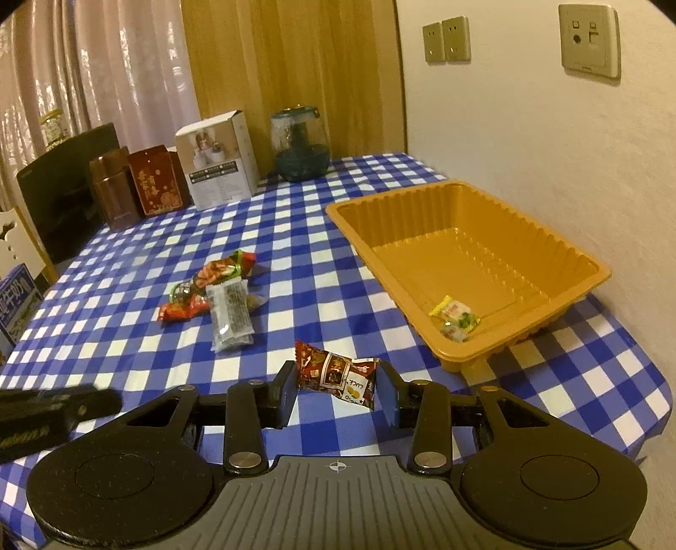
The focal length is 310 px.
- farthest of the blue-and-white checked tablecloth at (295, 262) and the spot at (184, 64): The spot at (184, 64)
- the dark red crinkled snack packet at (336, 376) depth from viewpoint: 14 cm
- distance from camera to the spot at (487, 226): 37 cm
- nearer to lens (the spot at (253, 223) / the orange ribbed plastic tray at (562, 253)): The orange ribbed plastic tray at (562, 253)
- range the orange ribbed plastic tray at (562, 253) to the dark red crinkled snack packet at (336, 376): 28 cm
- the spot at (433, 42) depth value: 46 cm
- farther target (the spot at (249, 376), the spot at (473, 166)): The spot at (473, 166)
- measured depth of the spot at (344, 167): 71 cm
